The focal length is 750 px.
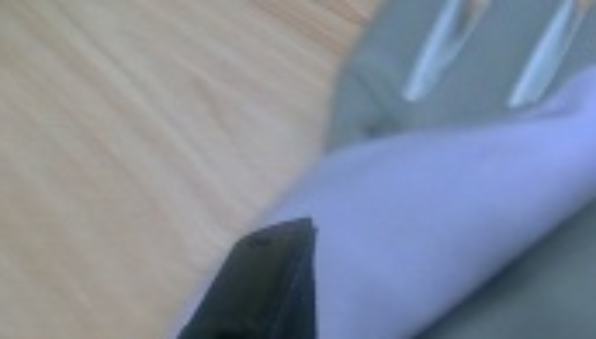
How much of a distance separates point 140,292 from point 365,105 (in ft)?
0.27

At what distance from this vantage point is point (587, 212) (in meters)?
0.19

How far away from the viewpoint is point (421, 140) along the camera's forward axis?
0.19 metres

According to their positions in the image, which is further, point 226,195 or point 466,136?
point 226,195

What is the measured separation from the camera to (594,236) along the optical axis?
189 millimetres

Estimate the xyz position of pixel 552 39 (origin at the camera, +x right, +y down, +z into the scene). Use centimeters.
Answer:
(7.9, -4.0, 23.0)

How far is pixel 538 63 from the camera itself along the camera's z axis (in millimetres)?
224

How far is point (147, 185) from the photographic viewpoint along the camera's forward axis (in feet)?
0.76

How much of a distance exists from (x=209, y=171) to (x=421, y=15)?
0.08 meters

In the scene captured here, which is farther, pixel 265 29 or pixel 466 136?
pixel 265 29

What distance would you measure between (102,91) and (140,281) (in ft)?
0.23

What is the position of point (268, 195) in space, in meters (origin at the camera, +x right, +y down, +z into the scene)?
(-0.008, 0.008, 0.227)

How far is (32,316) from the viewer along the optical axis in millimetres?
208

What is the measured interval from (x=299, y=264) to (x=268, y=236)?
0.51 inches

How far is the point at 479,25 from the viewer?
231mm

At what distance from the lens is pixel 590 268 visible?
18.3 centimetres

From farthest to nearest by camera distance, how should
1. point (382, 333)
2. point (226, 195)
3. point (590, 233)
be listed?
point (226, 195), point (590, 233), point (382, 333)

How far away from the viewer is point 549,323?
0.17 m

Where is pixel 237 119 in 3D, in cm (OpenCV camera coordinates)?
(-1.8, -1.5, 24.4)

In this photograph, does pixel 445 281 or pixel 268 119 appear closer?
pixel 445 281

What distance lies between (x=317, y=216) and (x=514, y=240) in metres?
0.05

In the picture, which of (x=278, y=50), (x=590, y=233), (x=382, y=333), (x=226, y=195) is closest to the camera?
(x=382, y=333)

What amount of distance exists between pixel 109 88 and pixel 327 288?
0.12 metres
